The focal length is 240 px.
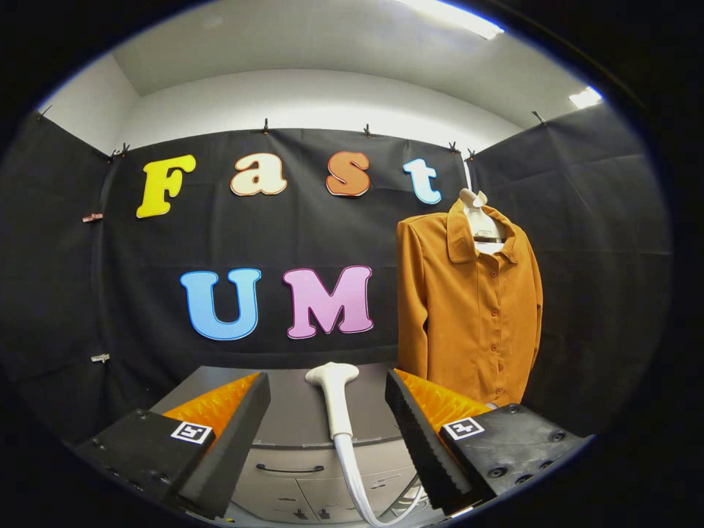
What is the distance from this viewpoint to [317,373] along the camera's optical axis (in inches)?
18.52

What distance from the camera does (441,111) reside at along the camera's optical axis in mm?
1376

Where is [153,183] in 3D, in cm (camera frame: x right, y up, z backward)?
(-88.7, 44.3, -75.8)

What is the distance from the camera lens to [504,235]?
0.550m

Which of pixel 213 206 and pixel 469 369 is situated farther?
pixel 213 206

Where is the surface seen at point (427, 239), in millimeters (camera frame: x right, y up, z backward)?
(163, 61, -500)

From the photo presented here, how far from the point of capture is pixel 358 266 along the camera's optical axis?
1043 millimetres

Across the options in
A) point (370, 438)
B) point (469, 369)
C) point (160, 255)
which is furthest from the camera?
point (160, 255)

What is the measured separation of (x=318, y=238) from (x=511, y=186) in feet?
3.586

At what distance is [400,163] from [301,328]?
1.070 m

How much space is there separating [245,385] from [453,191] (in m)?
1.465

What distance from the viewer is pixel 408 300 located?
488mm

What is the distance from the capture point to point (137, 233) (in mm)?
726

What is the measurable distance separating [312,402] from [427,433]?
0.429 m

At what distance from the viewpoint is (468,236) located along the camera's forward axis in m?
0.486

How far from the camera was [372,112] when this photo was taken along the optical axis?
1197 millimetres

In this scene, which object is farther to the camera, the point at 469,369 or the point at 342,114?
the point at 342,114

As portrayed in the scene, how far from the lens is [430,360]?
17.76 inches

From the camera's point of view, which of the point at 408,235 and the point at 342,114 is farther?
the point at 342,114

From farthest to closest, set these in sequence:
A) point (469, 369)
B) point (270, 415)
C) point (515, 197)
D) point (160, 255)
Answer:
1. point (515, 197)
2. point (160, 255)
3. point (469, 369)
4. point (270, 415)

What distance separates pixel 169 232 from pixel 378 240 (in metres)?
0.923

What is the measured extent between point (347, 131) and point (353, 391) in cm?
130.1

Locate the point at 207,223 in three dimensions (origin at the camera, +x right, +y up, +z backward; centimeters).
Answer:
(-58.4, 20.0, -84.6)
